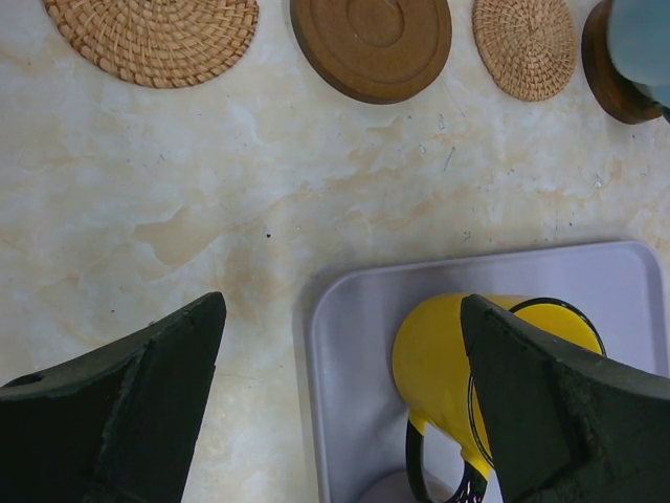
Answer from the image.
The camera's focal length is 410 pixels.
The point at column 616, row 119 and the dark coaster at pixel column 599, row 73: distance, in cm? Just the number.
4.5
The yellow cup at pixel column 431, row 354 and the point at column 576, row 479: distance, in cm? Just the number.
14.3
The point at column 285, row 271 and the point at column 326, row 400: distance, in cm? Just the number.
8.1
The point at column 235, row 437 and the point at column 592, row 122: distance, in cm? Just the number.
35.6
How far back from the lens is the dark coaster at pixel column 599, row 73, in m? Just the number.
0.325
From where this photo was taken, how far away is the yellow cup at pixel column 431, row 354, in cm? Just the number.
21.9
